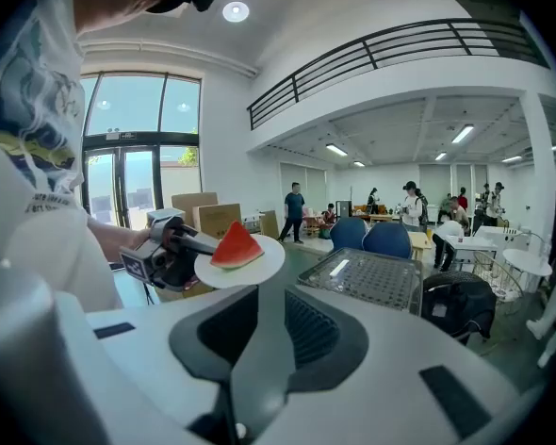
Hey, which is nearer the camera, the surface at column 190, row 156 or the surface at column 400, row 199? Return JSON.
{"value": "surface at column 190, row 156"}
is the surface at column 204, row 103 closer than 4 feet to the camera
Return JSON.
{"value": false}
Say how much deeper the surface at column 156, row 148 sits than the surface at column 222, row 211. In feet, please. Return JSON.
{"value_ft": 1.3}
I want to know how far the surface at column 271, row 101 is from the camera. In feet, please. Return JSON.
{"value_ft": 8.5}
